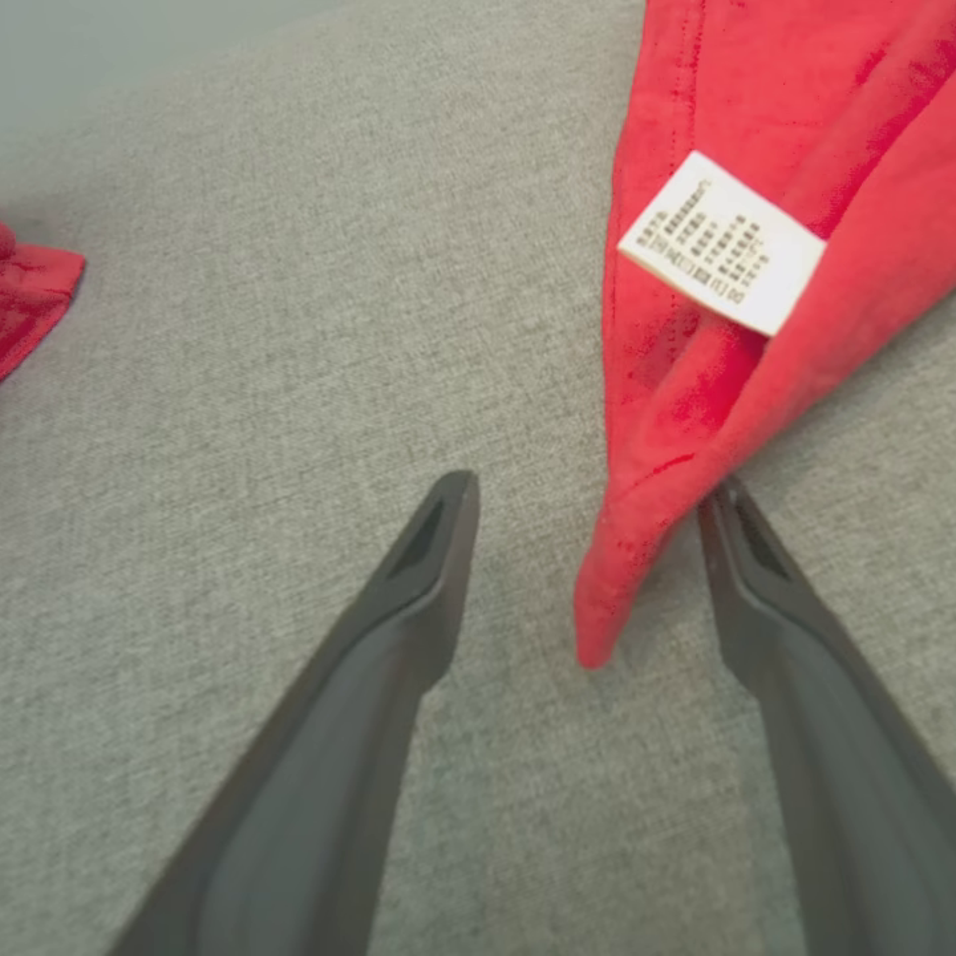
check: width of the white care label < 0.05 metres? Write 1 for yes and 0 for no.
1
Work out how far the white care label is from the camera's viewpoint.
Approximately 0.11 metres.
